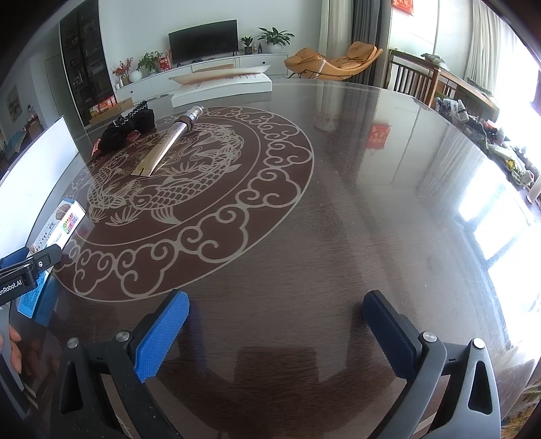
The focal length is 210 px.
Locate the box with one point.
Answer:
[64,220]

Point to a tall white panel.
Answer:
[37, 158]

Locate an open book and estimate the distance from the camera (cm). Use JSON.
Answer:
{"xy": [220, 84], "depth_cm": 32.7}

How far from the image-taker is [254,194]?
0.166 metres

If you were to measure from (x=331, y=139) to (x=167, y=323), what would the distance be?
238 mm

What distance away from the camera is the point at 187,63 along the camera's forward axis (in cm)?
189.9

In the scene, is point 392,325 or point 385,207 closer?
point 392,325

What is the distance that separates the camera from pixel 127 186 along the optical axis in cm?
18.1

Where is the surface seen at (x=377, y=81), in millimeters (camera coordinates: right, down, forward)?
(1162, -1682, 1663)

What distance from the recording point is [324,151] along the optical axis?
0.206 metres

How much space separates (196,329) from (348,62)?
2.219m

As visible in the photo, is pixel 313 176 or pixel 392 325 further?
pixel 313 176

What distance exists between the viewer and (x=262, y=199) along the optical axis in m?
0.162

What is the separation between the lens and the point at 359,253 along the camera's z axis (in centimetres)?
13.2

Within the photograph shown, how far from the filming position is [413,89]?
133.4 cm

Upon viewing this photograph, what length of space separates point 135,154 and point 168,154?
6.5 centimetres

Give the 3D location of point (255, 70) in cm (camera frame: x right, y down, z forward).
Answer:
(-4.1, -37.0, 37.1)

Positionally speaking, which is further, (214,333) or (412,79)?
(412,79)

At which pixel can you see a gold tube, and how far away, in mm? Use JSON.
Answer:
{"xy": [172, 142], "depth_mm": 212}

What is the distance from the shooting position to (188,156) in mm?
207

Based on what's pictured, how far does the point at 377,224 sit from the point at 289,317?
97mm
